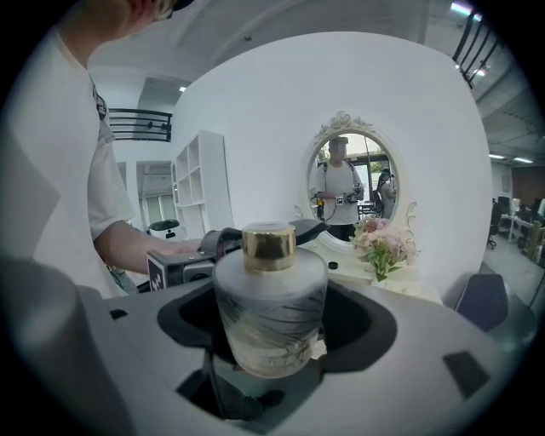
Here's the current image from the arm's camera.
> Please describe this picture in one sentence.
A fisheye view shows a glass bottle with a gold cap held close to the camera, with a person in a white shirt on the left and an ornate white mirror and flowers in the background of a bright indoor space.
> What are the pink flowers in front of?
The pink flowers are in front of the lower right part of the ornate mirror.
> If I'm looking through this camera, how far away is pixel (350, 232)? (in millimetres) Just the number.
639
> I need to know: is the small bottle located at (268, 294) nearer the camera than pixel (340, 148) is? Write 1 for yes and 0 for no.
1
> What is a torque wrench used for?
It is used to tighten a bolt or nut to a specific torque.
